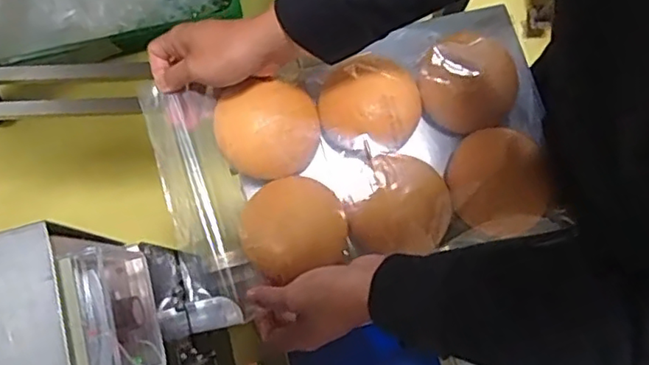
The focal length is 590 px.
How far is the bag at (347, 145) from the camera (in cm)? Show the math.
Endpoints: (165, 199), (542, 108)
Actual size ~ 36.4 cm
Size in the image = sqrt((542 - 165)**2 + (199 - 108)**2) = 388 px
Depth = focal length * actual size / size in the image = 590 * 36.4 / 388 = 55.4 cm
